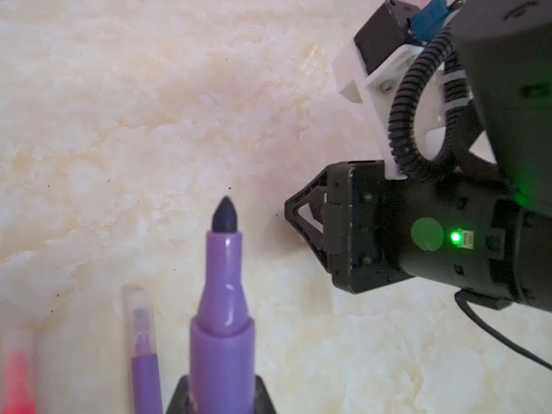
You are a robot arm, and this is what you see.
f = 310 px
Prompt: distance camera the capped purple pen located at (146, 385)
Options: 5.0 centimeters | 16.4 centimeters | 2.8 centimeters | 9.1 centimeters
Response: 16.4 centimeters

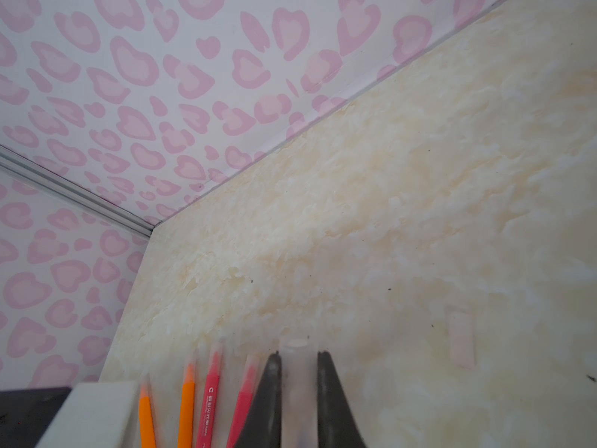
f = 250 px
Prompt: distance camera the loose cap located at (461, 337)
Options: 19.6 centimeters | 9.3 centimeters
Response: 19.6 centimeters

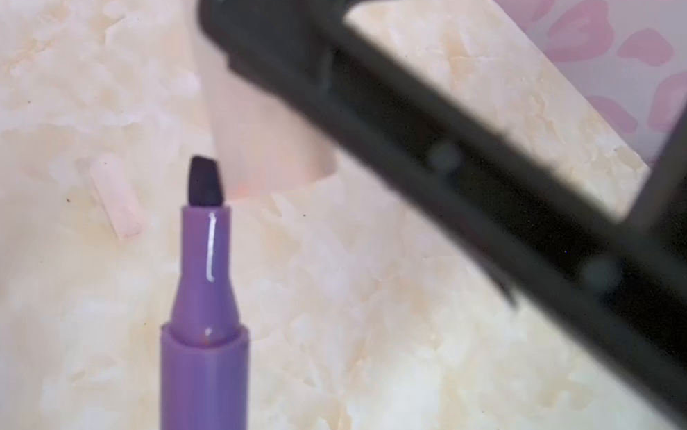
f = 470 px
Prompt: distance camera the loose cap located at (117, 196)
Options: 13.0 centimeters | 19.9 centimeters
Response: 19.9 centimeters

